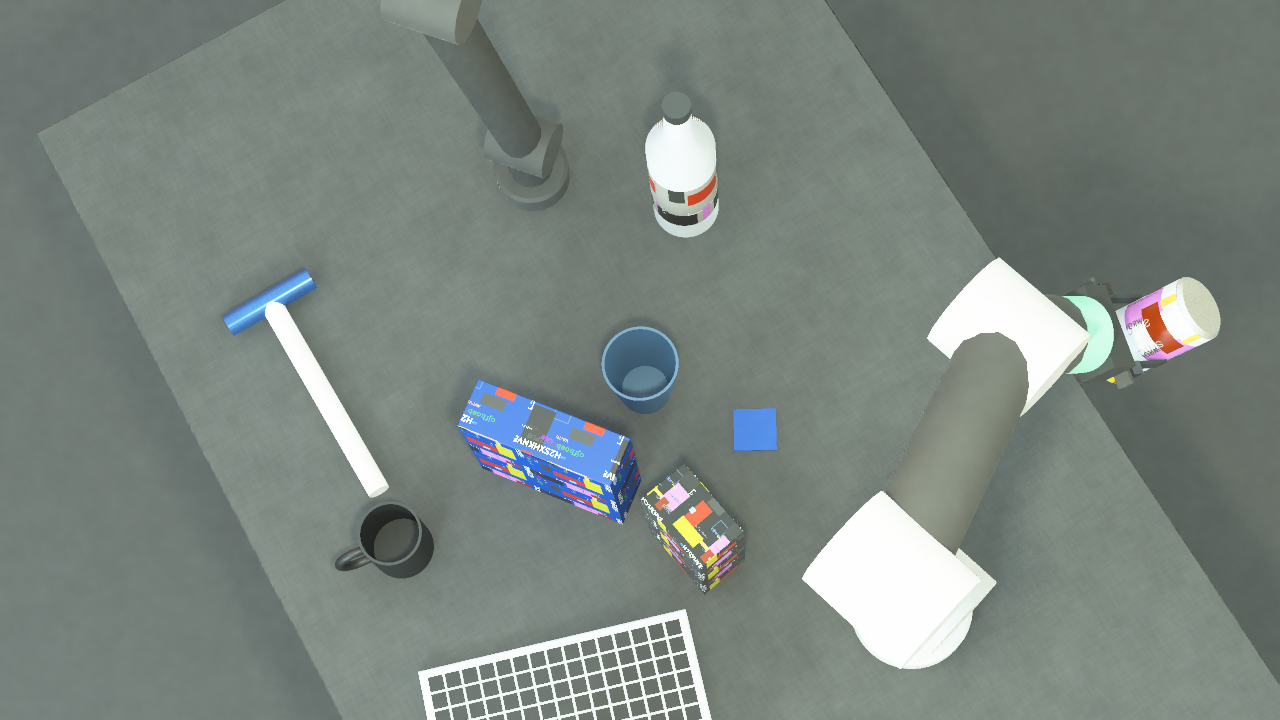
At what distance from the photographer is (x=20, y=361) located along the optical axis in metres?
3.085

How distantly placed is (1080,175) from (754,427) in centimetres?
104.0

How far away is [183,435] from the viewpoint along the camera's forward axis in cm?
303.9

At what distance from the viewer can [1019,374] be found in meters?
1.752

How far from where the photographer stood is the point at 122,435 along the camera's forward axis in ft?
9.987

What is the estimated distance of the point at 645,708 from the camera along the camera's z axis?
217.0cm

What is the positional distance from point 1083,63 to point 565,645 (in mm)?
1433

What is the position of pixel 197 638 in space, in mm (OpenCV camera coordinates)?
(-651, 410, 2953)

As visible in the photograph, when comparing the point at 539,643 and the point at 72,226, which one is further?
the point at 72,226

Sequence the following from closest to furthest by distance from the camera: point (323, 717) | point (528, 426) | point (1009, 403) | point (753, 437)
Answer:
point (1009, 403), point (528, 426), point (753, 437), point (323, 717)

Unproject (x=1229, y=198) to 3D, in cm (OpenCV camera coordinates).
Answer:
(89.6, -24.5, 304.8)

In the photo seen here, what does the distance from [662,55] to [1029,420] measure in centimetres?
61.3

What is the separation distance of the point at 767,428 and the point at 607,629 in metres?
0.289

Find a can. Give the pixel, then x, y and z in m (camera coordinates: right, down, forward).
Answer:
(1169, 321), at (0.509, -0.037, 1.930)

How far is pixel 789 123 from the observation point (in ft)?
7.752

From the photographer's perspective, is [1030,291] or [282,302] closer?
[1030,291]

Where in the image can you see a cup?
[641, 368]

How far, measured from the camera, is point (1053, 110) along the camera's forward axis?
3.103 metres

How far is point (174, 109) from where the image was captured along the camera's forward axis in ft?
7.912
